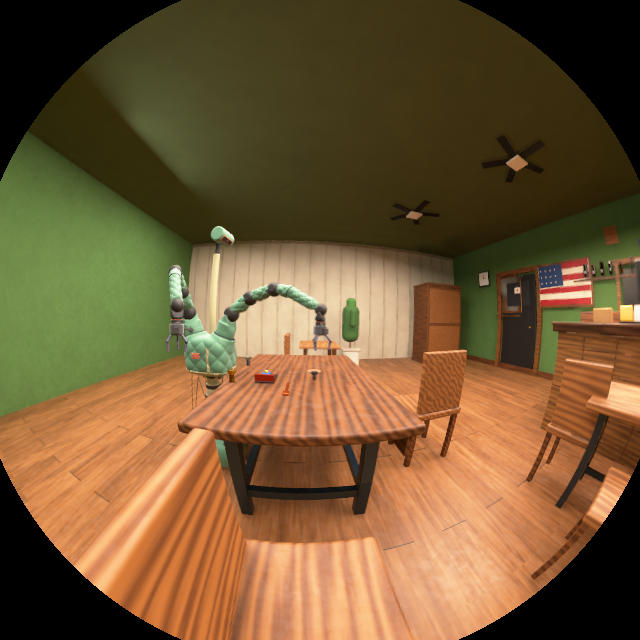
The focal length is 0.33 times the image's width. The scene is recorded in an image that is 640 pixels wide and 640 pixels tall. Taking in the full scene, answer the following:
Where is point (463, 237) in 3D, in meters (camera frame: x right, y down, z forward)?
(3.676, -2.113, 4.219)

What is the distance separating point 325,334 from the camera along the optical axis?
122.2 cm

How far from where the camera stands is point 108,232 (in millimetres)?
2062

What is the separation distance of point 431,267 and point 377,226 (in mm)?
2757

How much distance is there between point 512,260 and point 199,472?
618.1 cm

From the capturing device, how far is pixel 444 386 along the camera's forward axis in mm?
1261

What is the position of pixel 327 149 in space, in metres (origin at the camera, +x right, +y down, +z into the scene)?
(0.095, -2.169, 2.057)

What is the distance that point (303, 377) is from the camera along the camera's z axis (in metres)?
1.339

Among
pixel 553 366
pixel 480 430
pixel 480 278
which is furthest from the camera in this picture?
pixel 480 278

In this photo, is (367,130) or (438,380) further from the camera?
(367,130)

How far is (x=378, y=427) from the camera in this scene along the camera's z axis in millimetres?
680

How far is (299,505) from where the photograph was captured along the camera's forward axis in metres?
0.934

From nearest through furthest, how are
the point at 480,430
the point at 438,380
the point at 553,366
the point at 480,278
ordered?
the point at 438,380 → the point at 480,430 → the point at 553,366 → the point at 480,278

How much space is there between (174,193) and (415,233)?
5.315 meters

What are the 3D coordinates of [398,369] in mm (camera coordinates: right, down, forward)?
(1807, 1139, 4518)

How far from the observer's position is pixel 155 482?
0.152m

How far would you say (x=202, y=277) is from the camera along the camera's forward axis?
5417 millimetres

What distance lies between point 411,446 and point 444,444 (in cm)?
37.0

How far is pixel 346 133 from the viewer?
174.3cm

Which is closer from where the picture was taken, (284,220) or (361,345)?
(284,220)

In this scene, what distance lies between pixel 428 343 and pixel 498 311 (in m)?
2.167

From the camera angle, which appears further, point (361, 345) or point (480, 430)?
point (361, 345)

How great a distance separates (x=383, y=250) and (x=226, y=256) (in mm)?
4600
